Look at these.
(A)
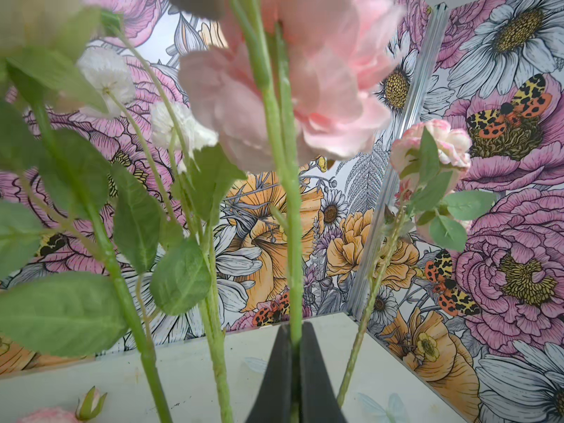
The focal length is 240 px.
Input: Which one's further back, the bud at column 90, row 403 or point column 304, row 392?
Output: the bud at column 90, row 403
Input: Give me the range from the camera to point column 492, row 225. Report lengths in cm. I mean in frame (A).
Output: about 54.7 cm
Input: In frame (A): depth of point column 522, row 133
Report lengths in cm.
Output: about 51.1 cm
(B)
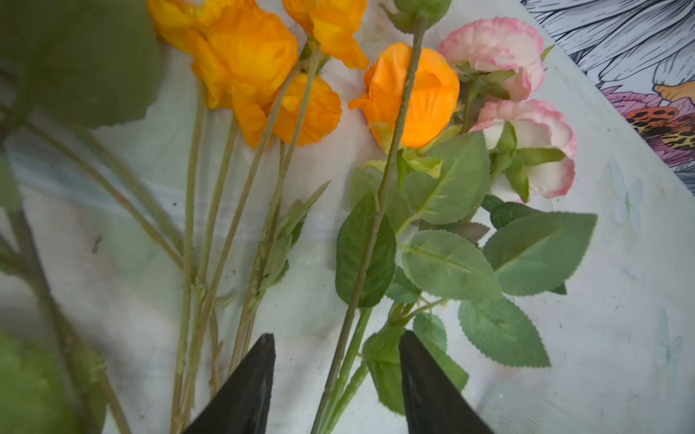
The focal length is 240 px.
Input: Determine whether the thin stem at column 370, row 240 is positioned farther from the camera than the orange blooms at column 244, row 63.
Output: yes
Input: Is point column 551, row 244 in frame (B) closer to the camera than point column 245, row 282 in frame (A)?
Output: yes
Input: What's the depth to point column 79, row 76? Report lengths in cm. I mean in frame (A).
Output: about 10.2 cm
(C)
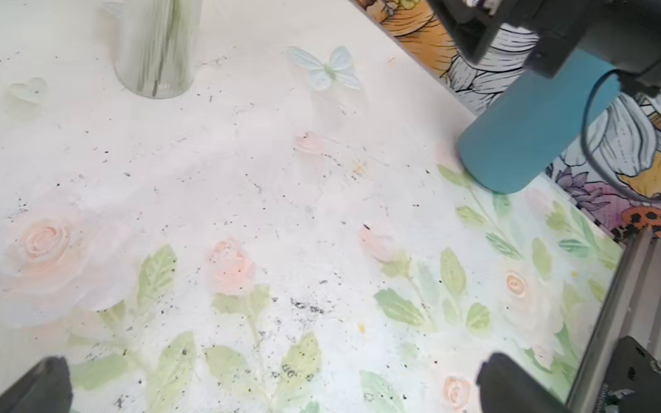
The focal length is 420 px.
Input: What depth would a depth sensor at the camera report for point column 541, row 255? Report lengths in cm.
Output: about 55.2 cm
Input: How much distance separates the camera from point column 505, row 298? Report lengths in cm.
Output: about 49.4 cm
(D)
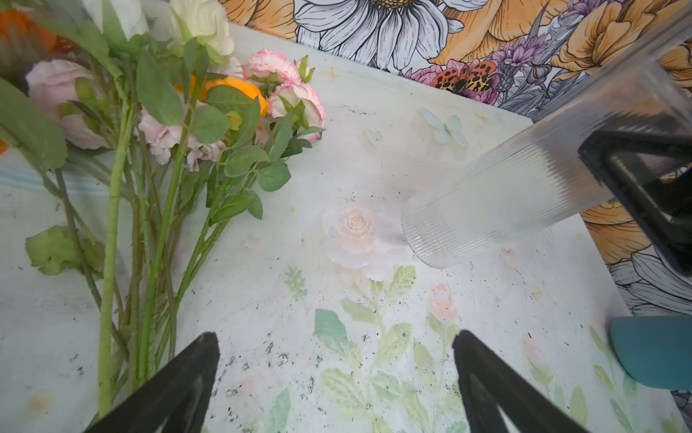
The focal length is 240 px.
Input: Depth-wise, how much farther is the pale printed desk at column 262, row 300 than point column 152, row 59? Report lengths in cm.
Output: about 6.7 cm
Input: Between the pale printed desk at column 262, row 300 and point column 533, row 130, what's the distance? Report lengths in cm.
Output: about 27.5 cm
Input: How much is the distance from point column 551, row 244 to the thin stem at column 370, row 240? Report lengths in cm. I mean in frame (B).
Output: about 9.0 cm
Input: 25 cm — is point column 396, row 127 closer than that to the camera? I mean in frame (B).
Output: yes
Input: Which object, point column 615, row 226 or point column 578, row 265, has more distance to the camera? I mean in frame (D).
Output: point column 615, row 226
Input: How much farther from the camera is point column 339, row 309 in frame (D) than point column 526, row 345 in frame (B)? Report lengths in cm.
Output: 15.5 cm
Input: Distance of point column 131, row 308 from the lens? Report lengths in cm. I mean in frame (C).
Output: about 32.6 cm
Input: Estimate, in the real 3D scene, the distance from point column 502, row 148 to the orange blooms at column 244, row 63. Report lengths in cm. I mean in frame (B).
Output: about 17.7 cm
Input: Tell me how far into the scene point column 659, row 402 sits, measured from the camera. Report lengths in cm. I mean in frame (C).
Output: about 42.0 cm
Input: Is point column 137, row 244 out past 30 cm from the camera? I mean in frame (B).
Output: no
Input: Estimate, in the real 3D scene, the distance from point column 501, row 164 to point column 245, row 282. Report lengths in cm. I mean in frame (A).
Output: about 68.0 cm
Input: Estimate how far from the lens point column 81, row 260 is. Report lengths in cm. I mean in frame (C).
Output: about 32.6 cm
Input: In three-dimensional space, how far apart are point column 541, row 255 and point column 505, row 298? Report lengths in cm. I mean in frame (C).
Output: about 9.5 cm
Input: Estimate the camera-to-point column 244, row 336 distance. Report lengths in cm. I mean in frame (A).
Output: about 58.5 cm
